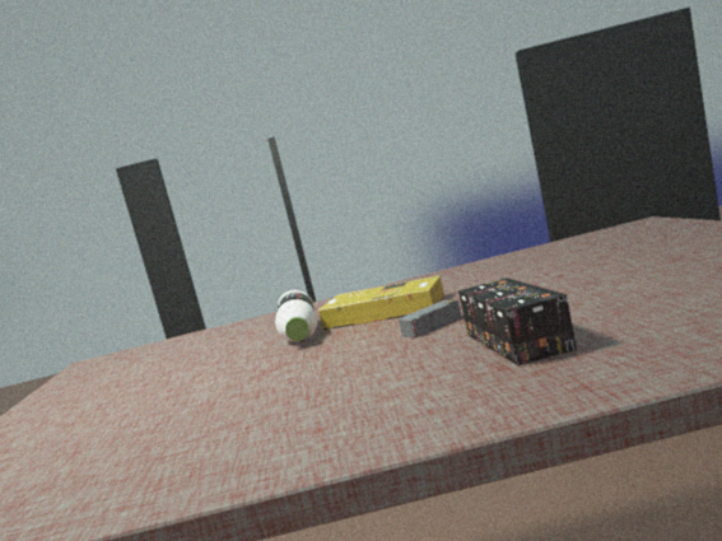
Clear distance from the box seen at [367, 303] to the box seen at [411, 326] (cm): 4.9 cm
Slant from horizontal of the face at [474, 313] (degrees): 90°
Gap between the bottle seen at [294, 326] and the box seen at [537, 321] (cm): 21.2 cm
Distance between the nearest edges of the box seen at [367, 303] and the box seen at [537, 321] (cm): 15.7 cm
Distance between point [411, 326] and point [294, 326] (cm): 15.8 cm
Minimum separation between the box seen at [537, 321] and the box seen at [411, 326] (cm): 6.6 cm
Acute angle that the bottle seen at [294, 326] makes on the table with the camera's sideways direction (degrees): 84°
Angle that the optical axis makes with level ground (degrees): 8°
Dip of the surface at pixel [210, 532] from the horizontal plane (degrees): 90°
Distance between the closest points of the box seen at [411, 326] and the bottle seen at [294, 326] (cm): 12.3 cm
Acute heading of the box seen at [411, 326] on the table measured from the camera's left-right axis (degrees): 38°
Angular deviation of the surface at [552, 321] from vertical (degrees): 0°
